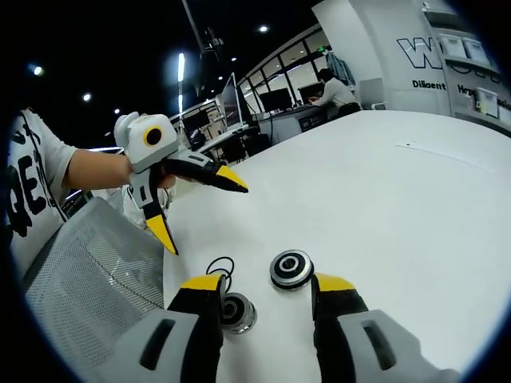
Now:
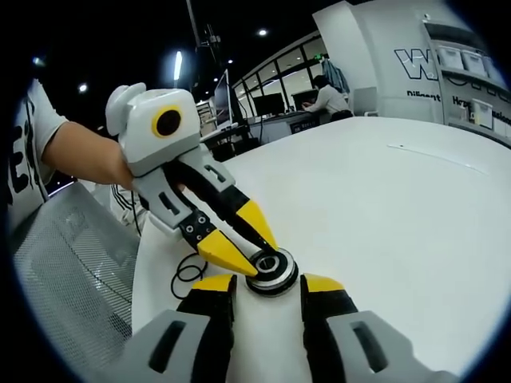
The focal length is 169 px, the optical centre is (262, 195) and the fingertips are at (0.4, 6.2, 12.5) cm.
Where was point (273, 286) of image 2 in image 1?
[295, 282]
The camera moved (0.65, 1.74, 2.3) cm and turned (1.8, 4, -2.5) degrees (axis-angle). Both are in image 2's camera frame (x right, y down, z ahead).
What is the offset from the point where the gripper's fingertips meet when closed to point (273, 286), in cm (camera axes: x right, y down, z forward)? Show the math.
Match in image 1: (295, 282)
Lens distortion: too large to triangulate
Depth by eye ≈ 11.2 cm
Right of the camera ≈ 0.8 cm
Down from the camera ≈ 6.7 cm
Offset = (right, down, depth) - fingertips = (0.8, 6.7, 11.2) - (0.4, 6.2, 12.5) = (0.4, 0.5, -1.3) cm
Would closing now pinch that exact spot? yes
